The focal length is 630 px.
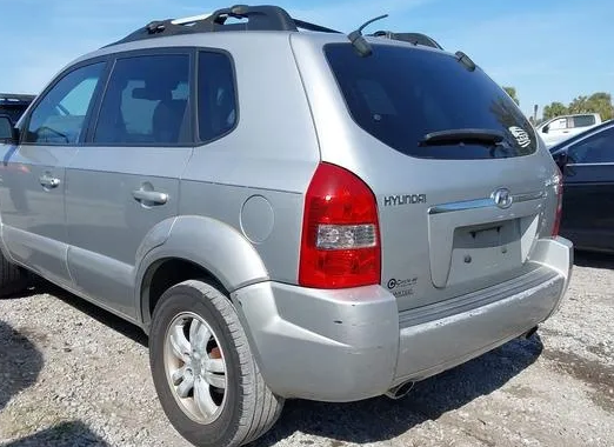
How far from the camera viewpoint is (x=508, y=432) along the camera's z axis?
303 centimetres

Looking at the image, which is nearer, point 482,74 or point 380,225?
point 380,225

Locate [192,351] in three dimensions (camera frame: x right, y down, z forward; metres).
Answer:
(-0.52, 0.58, 2.79)

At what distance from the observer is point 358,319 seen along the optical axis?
7.25ft

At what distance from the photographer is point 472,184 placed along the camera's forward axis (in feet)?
8.57

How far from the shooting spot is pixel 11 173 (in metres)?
4.23

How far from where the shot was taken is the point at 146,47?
11.1ft

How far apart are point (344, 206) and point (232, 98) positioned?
82 cm

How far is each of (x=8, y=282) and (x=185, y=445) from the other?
8.79 feet

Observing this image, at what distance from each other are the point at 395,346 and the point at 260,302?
1.75ft

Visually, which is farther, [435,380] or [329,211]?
[435,380]

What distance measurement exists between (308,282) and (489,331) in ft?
2.99

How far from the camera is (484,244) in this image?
2.75m

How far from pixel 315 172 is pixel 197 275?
89 cm

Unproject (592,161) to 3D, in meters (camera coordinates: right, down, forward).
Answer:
(2.87, -0.62, 6.43)

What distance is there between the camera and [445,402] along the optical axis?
10.9 feet

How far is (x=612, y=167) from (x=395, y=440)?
4470mm

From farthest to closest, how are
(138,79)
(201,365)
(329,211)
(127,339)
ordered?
(127,339)
(138,79)
(201,365)
(329,211)

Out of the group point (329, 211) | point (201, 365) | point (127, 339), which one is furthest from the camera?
point (127, 339)

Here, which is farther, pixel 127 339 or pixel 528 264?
pixel 127 339

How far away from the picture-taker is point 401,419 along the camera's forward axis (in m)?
3.14

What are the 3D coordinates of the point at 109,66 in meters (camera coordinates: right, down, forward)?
(-1.13, -0.90, 3.58)

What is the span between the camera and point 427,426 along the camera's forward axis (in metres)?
3.07
